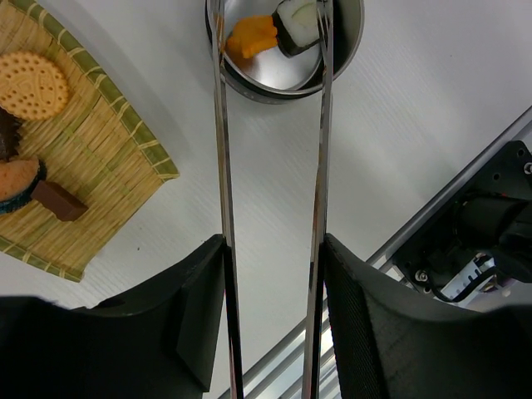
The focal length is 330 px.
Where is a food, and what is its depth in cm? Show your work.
Pixel: (34, 86)
Edge pixels: (34, 54), (34, 120)
Size in the image = 120 - 54 = 66 px
Physical size ≈ 4.7 cm
Distance from the camera = focal length × physical size / size in the image = 330 × 4.7 / 66 = 23.5 cm
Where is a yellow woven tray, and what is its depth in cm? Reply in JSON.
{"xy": [98, 150], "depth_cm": 26.3}
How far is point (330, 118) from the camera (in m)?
0.314
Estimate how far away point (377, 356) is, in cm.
6.7
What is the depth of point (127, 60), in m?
0.275
